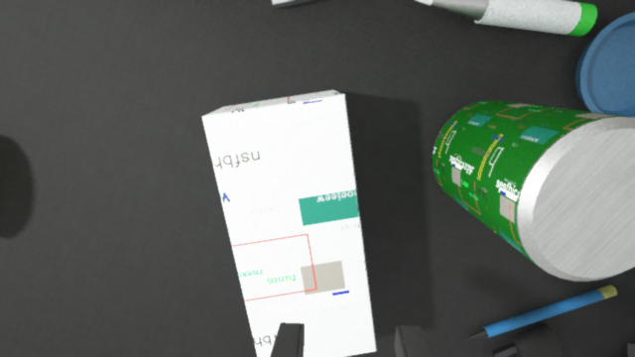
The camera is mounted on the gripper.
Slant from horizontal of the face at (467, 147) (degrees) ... 90
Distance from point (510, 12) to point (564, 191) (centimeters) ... 12.4
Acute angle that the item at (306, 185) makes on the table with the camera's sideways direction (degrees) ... 82
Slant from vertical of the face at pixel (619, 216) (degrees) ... 90
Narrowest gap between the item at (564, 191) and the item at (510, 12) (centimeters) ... 4.4
